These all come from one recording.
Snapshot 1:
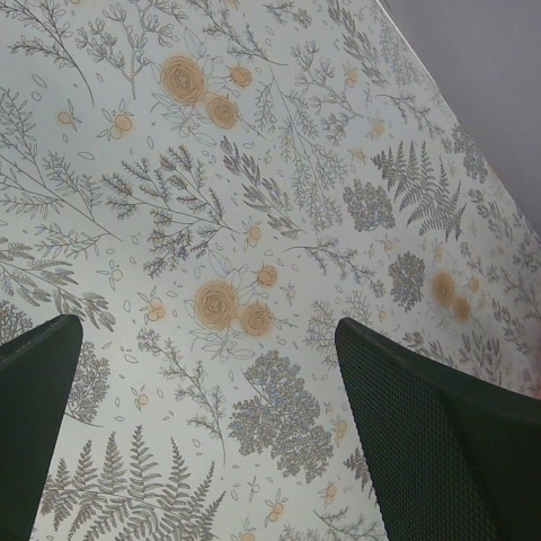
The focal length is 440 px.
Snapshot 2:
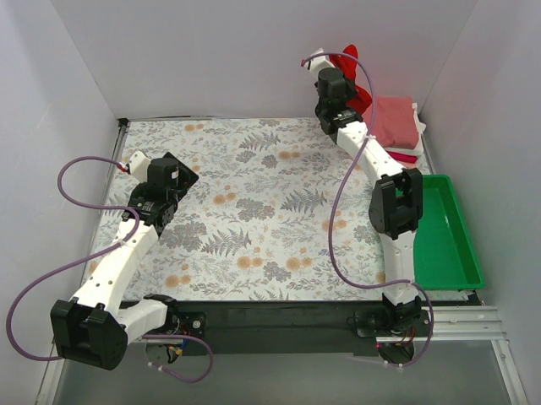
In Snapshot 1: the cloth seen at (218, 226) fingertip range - 22.1 cm
